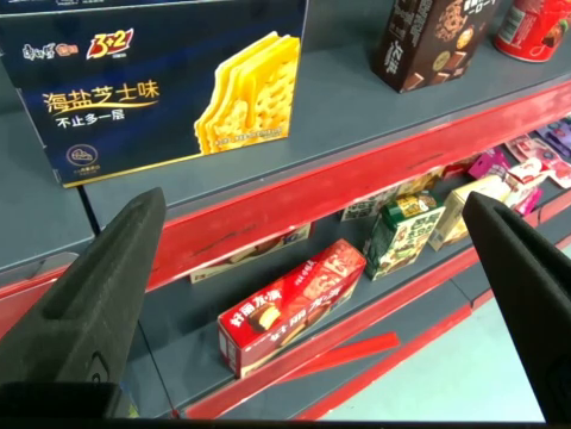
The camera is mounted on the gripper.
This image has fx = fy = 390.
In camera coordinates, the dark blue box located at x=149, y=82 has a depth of 217 millimetres.
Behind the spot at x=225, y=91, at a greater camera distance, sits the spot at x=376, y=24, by 201 millimetres.
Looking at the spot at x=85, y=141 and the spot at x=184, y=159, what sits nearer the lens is the spot at x=85, y=141.
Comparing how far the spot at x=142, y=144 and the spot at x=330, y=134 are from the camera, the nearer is the spot at x=142, y=144.
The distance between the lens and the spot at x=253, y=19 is 217 millimetres.
